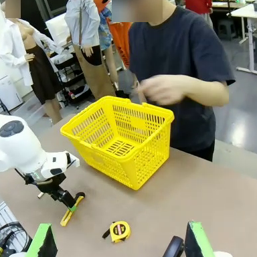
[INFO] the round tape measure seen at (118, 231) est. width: 6.5 centimeters
